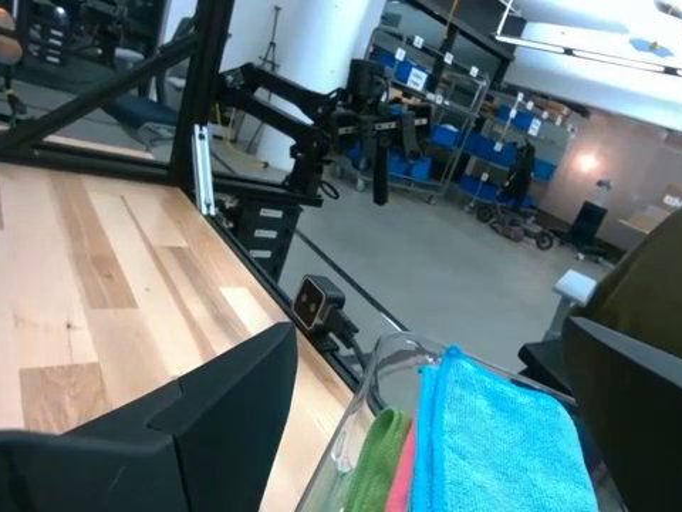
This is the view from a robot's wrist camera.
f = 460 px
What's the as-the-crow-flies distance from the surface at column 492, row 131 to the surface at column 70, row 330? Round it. Roughly 524 cm
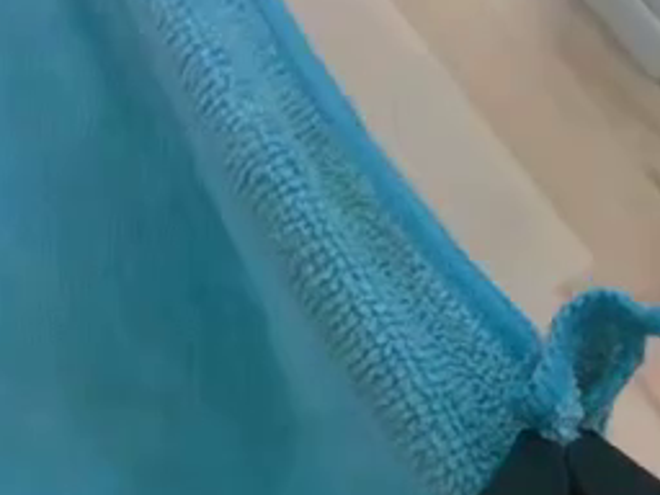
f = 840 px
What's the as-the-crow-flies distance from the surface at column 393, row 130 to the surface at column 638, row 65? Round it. Roughly 11 cm
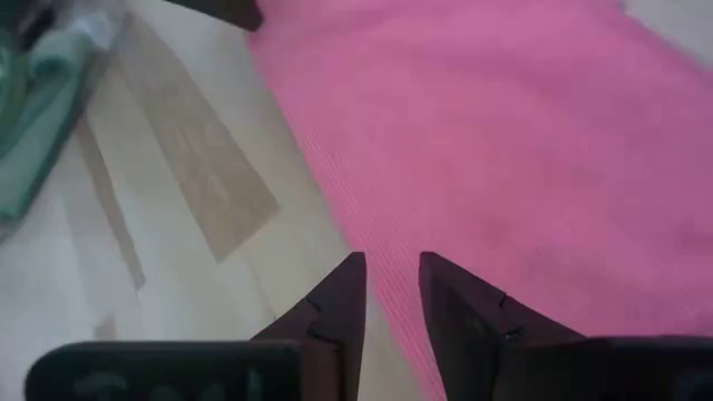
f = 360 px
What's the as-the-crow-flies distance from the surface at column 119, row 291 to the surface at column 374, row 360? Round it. Roughly 16 cm
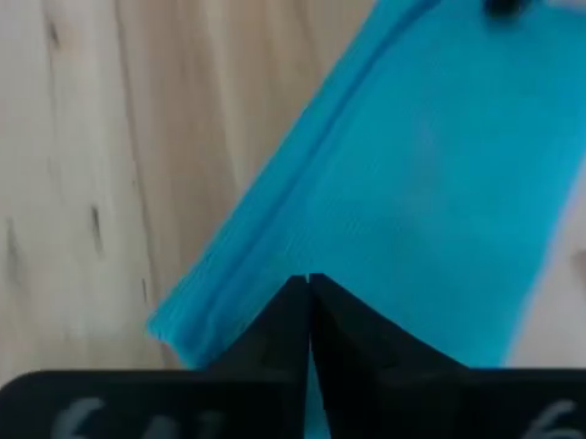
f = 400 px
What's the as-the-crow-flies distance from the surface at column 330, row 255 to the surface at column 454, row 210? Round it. Roughly 5 cm
